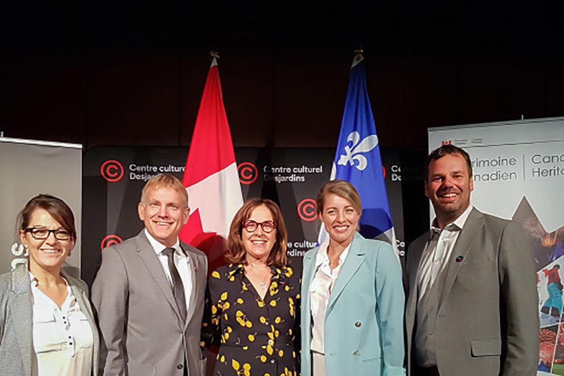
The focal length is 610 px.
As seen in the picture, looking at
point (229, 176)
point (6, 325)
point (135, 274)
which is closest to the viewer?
point (6, 325)

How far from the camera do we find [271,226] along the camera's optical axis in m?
3.50

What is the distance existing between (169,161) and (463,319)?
9.03ft

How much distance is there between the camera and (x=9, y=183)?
4141 mm

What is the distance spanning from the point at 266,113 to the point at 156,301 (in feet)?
7.78

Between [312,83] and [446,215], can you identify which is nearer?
[446,215]

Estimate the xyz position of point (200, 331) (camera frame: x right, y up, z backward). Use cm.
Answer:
(-48, -84, -356)

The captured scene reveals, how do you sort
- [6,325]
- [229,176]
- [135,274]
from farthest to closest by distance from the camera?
[229,176] → [135,274] → [6,325]

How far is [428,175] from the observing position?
3.53 meters

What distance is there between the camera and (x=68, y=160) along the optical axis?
4340 millimetres

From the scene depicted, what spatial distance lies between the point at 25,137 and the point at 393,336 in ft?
11.5

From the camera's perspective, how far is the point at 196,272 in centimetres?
356

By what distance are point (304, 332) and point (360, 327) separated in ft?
1.02

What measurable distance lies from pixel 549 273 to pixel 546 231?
0.30 meters

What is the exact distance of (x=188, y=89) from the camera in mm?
5203

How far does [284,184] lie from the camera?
198 inches

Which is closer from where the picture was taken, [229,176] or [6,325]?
[6,325]

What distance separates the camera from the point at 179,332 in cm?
332

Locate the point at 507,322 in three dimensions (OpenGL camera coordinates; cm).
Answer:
(118, -70, -318)

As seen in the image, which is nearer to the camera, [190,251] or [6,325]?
[6,325]

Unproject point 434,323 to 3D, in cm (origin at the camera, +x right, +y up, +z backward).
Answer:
(82, -73, -325)

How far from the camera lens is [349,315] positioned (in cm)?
329

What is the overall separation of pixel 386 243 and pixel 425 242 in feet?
0.98
